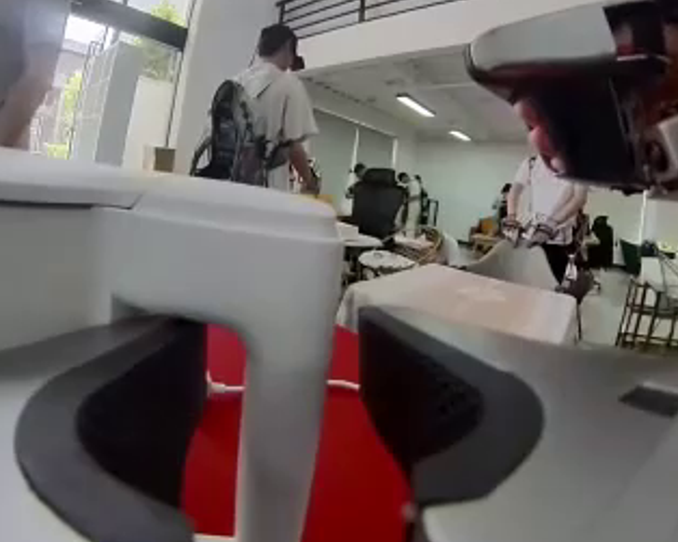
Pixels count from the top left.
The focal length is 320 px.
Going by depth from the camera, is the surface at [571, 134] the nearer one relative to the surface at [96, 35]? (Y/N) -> Y
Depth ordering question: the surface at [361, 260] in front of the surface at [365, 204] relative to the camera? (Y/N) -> Y
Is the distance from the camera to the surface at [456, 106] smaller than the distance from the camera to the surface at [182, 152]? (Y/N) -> N
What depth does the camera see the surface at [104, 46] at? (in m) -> Around 2.19 metres.
